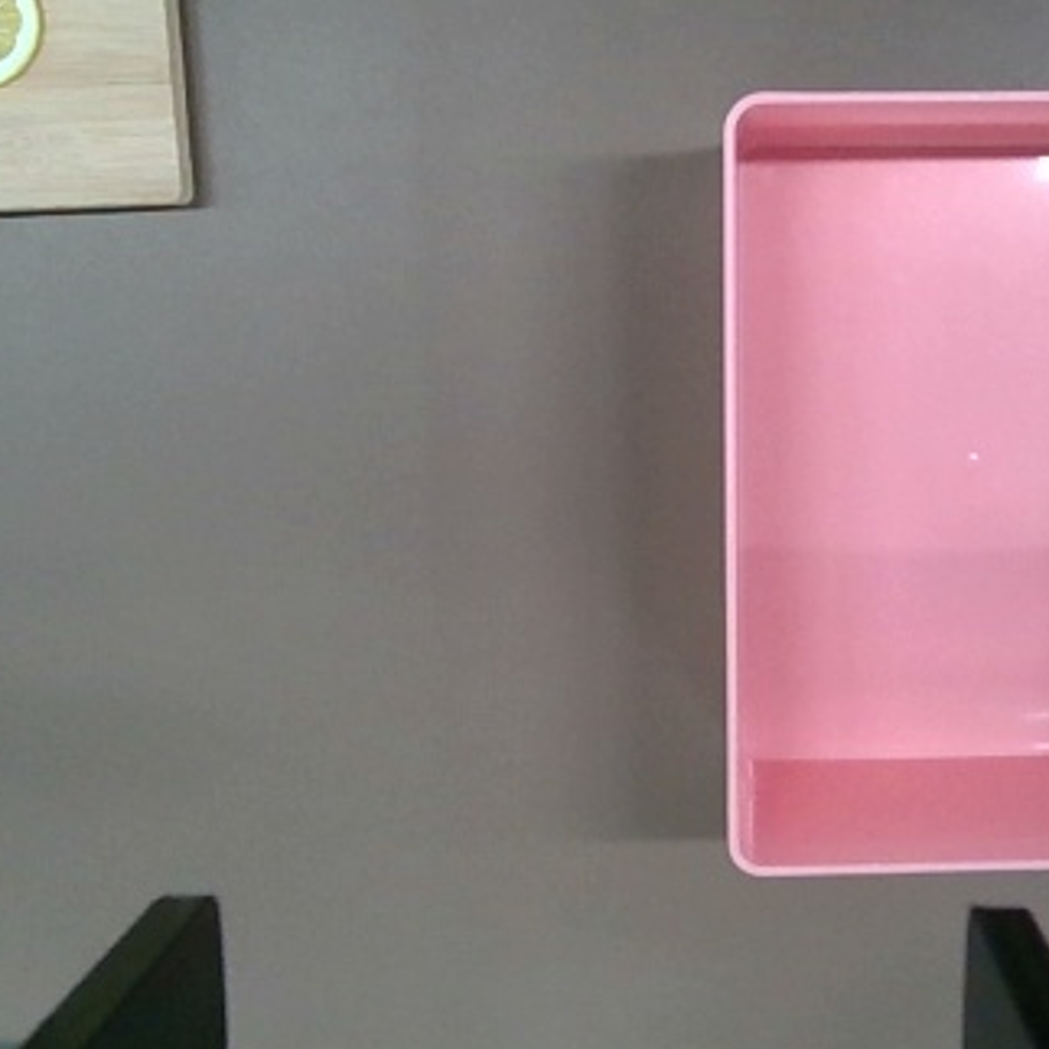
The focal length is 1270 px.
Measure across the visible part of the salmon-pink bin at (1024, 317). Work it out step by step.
Physical size ~ 32.3 cm
Edge pixels: (1032, 96), (1032, 868)
Apparent size = 868 - 96 = 772 px
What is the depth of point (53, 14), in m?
0.56
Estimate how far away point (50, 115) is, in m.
0.57
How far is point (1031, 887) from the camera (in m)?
0.65
